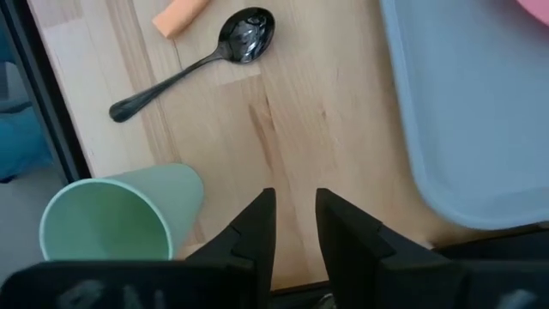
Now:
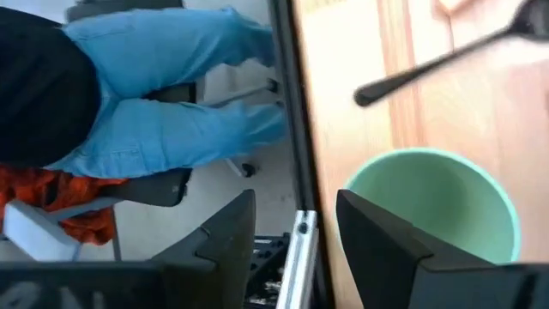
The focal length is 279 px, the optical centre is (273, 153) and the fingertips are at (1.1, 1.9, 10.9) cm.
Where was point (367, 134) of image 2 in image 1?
[127, 147]
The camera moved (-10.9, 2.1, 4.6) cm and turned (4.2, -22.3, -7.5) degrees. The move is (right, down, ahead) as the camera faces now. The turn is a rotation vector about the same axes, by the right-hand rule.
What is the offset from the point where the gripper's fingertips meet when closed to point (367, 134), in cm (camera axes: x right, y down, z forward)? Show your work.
Match in image 1: (127, 147)
Lens distortion: small
With the camera's turn undone = (127, 147) rotated by (-4.2, 22.3, 7.5) degrees = (247, 157)
Shift in x = 247 − 367 = -120 px
Pixels from centre = 247 − 273 = -26 px
Depth = (focal length × move right − pixels from centre × move ahead) / shift = (279 × (-10.9) − (-26) × 4.6) / (-120) = (-3041.1 − (-119.6)) / (-120) = -2921.5 / (-120) = 24.3 cm
Right of the camera = (x − centre x) × depth / focal length = (367 − 273) × 24.3 / 279 = 8.2 cm
Down from the camera = (y − centre y) × depth / focal length = (134 − 153) × 24.3 / 279 = -1.7 cm
From the fingertips = (right, down, depth) − fingertips = (8.2, -1.7, 24.3) − (1.1, 1.9, 10.9) = (7.1, -3.6, 13.4) cm
Between the fingers? no
